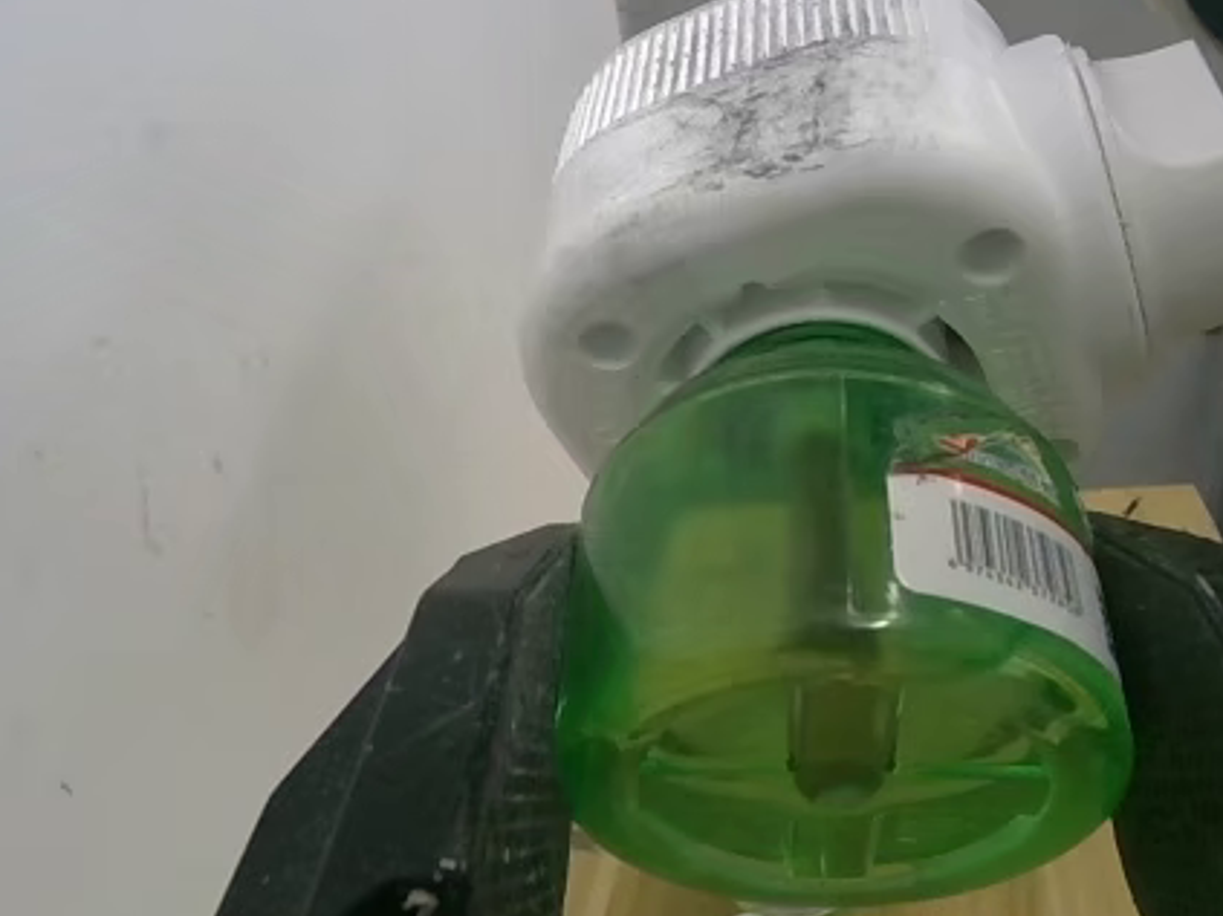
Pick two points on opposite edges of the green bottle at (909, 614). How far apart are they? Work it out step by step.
True size ≈ 3.8 cm
Opposite edges: (571, 614), (1103, 614)
Apparent size = 1103 - 571 = 532 px
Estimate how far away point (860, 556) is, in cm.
7.4
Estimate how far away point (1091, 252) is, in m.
0.108
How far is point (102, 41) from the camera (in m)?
0.235
